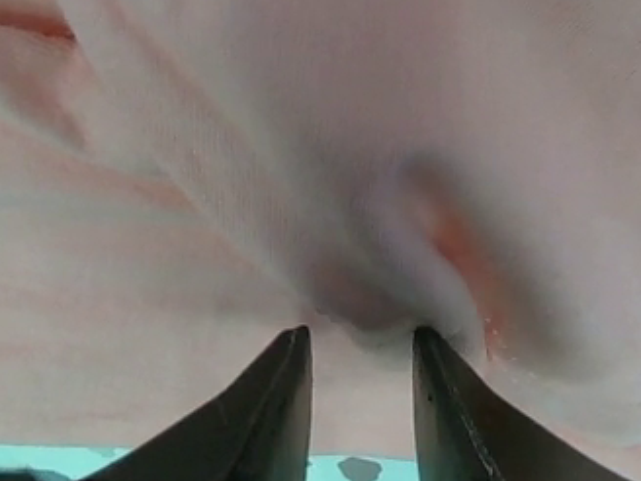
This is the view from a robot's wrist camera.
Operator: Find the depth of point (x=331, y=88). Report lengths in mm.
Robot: Point (x=331, y=88) sits about 110 millimeters away.
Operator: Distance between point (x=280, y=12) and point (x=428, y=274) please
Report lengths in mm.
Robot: That's roughly 55 millimeters.
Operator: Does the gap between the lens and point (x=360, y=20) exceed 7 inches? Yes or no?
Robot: no
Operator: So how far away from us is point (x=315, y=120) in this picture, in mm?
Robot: Roughly 114 millimeters from the viewpoint.
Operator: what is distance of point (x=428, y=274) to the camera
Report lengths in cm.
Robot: Depth: 13.6 centimeters.
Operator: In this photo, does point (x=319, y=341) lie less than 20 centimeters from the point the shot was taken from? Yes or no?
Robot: yes
